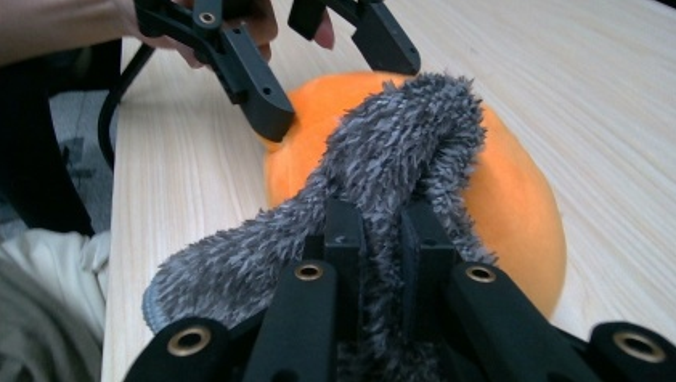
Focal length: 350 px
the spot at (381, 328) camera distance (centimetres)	7.9
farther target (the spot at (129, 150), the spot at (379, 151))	spot at (129, 150)
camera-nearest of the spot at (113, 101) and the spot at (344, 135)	spot at (344, 135)
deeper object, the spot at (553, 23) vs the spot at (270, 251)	spot at (553, 23)
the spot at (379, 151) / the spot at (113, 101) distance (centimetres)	31.1
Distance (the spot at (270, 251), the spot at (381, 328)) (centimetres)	3.3
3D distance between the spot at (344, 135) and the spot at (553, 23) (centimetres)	41.5
